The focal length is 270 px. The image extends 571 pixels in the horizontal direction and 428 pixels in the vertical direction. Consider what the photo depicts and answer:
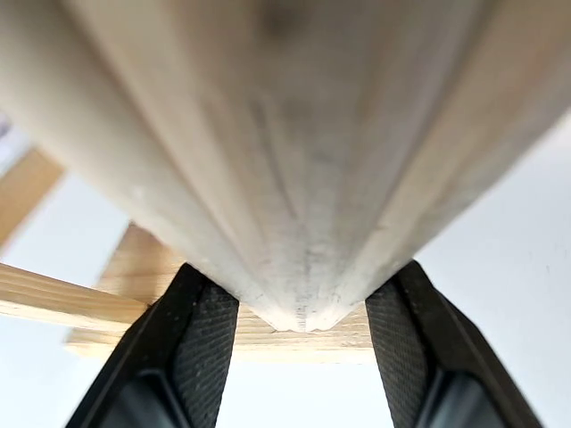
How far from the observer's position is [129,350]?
5.7cm

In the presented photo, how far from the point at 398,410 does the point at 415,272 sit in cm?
3.5

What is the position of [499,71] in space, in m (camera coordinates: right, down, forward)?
(0.025, -0.020, 0.033)

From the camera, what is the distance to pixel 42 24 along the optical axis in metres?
0.028

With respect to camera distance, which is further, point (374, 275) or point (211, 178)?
point (374, 275)

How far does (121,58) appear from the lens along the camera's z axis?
0.031 meters

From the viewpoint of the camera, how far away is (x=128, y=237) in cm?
22.6

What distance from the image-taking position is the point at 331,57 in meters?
0.031

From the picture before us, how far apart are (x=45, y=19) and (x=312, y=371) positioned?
19.0 centimetres

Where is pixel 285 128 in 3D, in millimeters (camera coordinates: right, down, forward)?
(-1, -14, 36)

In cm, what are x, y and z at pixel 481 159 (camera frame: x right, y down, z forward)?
(3.0, -1.1, 4.3)

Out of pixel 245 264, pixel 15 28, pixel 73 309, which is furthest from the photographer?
pixel 73 309

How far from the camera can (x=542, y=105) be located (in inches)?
1.46

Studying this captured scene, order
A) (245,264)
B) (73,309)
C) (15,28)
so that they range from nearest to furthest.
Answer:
1. (15,28)
2. (245,264)
3. (73,309)

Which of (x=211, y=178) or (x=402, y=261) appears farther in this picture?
(x=402, y=261)

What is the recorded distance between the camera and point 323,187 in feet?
0.146

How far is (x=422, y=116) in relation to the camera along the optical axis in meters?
0.036

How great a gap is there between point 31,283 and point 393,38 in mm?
180

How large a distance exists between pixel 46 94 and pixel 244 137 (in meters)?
0.025

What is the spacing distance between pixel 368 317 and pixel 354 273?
0.100ft

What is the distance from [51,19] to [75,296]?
163 mm

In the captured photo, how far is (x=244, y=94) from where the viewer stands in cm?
3.3

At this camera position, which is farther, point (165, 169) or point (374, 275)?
point (374, 275)
